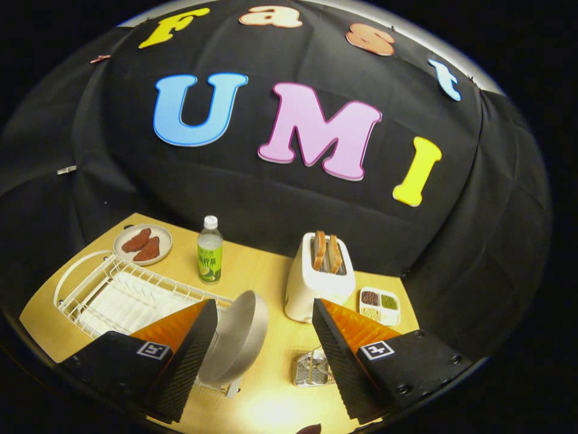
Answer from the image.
- Which one is closer up, the basket at column 311, row 369 or the point at column 385, row 135?
- the basket at column 311, row 369
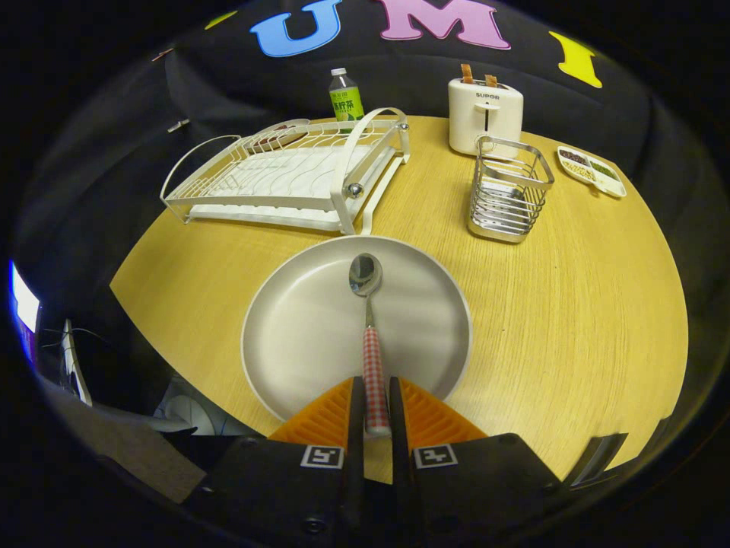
- Which one is closer up, the wooden table at column 569, row 319 or the white toaster at column 485, row 113?
- the wooden table
